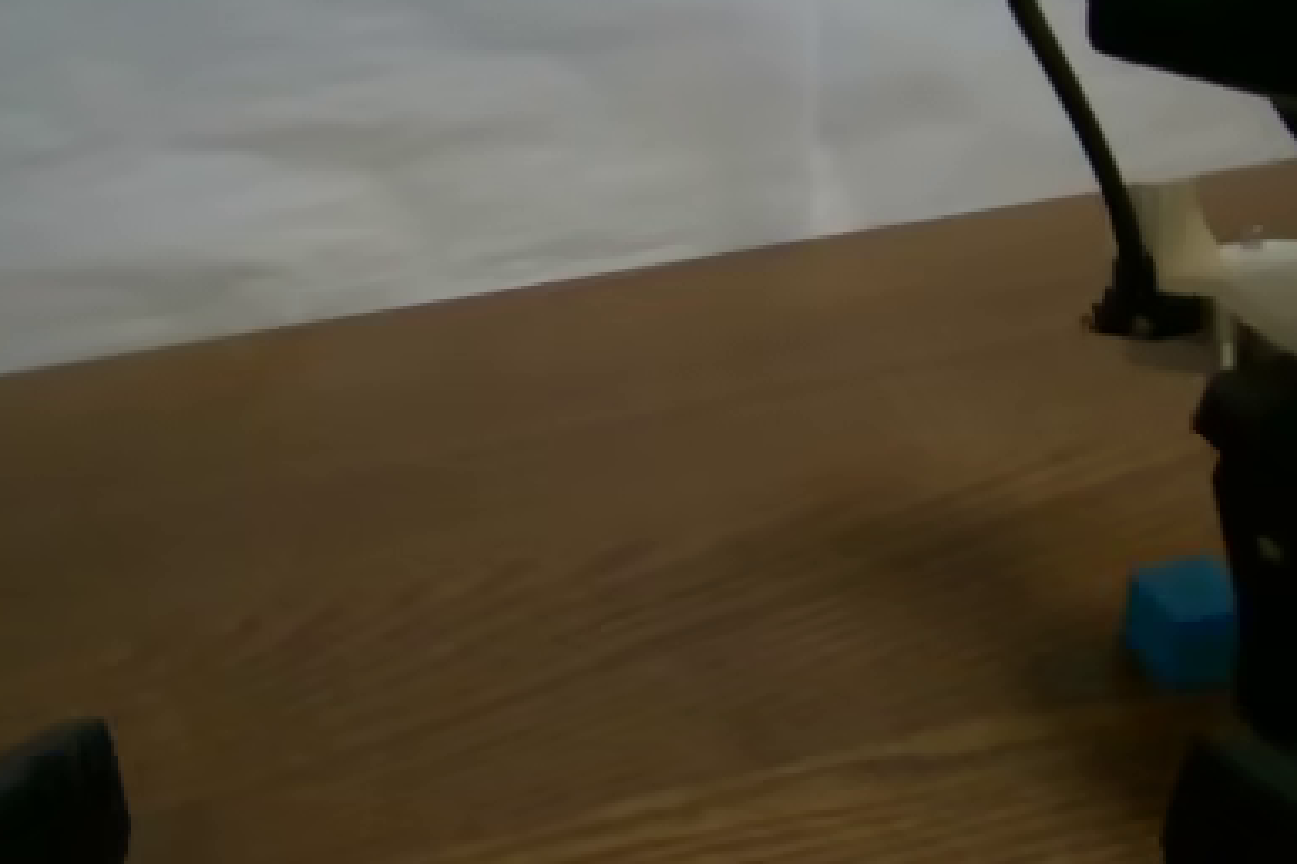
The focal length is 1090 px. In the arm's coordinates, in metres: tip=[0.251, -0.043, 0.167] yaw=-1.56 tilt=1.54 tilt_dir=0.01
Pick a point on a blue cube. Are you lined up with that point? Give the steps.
Blue cube: at (1181, 623)
Going straight down, the gripper lands: below the image
Offset right in the image ~ 0.140 m
Offset up in the image ~ 0.194 m
Image right, in the arm's axes = (cos(yaw), sin(yaw)) = (cos(-1.56), sin(-1.56)) = (0.011, -1.000)
Image up, in the arm's axes = (-sin(yaw), cos(yaw)) = (1.000, 0.011)
Move = offset right * image right + offset up * image up = 0.140 * (0.011, -1.000) + 0.194 * (1.000, 0.011) = (0.196, -0.138) m
Target = tip + move = (0.251, -0.043) + (0.196, -0.138) = (0.447, -0.181) m
Length of the move = sqrt(0.196**2 + (-0.138)**2) = 0.240 m
Lined up (within 0.02 m)? 0.240 >= 0.02, so no
